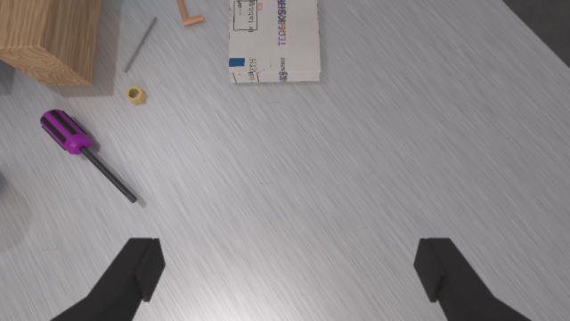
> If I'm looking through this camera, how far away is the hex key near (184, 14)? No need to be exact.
36 centimetres from the camera.
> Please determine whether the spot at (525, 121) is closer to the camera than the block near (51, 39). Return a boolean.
false
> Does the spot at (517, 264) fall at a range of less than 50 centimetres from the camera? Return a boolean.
true
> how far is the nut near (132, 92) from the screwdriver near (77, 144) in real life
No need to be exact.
~8 centimetres
